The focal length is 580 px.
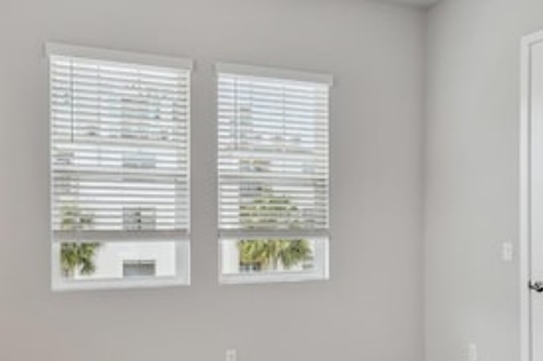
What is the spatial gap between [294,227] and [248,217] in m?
0.38

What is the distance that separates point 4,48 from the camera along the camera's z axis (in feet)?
11.3

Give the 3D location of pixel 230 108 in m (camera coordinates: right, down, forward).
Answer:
(-0.29, -0.49, 4.04)

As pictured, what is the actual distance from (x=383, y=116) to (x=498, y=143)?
0.91 m

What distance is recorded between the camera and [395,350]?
4524 mm

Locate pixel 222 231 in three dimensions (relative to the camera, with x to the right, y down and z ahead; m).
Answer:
(-0.34, 0.35, 3.96)

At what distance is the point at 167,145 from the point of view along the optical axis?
3.81 meters

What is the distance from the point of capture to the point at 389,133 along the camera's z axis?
4.61 meters

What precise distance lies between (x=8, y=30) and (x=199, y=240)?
1.73 metres

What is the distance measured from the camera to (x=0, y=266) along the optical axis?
3337mm

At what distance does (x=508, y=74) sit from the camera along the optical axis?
4.00 metres

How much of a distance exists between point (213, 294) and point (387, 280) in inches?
56.9

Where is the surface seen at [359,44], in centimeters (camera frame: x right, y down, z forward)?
(67, -102, 453)

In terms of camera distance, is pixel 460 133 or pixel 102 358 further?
pixel 460 133

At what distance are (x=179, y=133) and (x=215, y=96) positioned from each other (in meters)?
0.36

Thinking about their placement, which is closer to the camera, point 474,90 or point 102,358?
point 102,358

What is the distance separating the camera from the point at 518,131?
389 centimetres

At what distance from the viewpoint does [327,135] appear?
14.4ft

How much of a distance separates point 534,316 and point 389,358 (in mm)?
1208

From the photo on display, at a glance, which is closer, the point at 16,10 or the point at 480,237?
the point at 16,10

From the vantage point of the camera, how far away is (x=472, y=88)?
14.1ft
